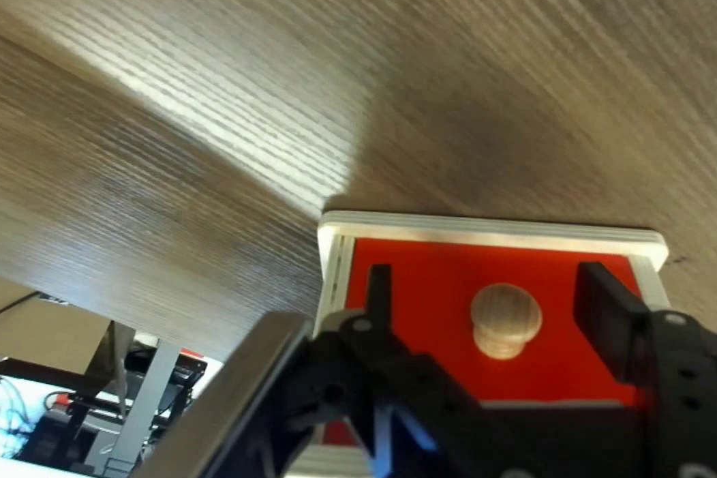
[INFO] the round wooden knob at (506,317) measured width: 0.024 meters
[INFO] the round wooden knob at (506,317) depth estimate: 0.175 meters
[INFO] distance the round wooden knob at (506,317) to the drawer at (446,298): 0.031 meters
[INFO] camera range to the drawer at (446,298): 0.200 meters
